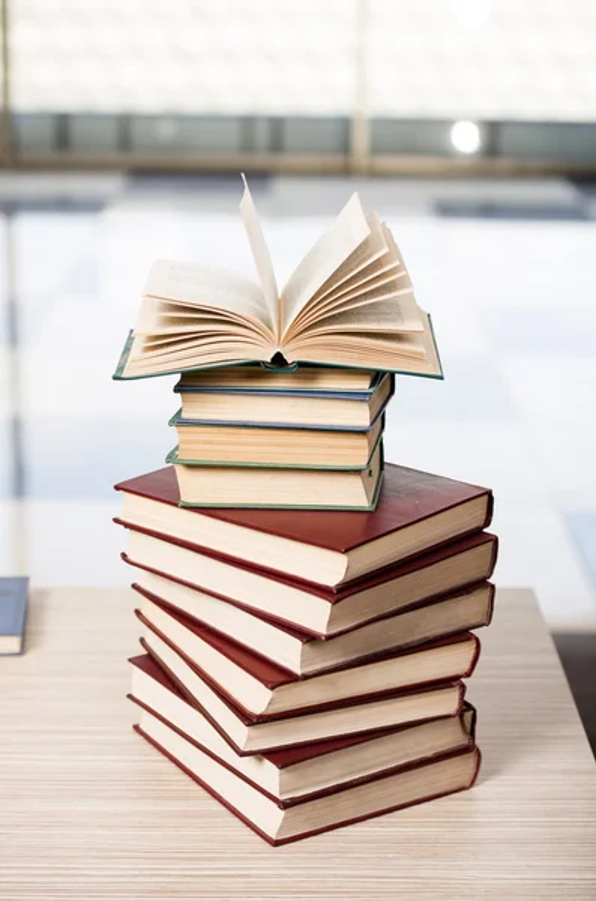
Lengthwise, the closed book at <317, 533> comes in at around 0.28 metres.
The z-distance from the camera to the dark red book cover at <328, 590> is 1.69 metres.
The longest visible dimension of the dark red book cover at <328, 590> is 0.29 metres.
